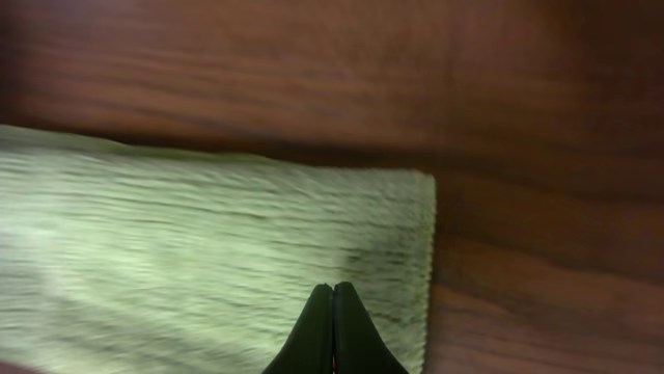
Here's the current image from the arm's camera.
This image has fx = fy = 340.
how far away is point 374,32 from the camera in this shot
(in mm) 133 mm.
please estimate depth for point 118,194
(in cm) Roughly 14.7 cm.
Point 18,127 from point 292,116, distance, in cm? About 14.5 cm apart.
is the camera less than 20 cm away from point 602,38 Yes.
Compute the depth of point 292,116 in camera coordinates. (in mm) Close to 139 mm.
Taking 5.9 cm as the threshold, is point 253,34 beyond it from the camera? Yes.
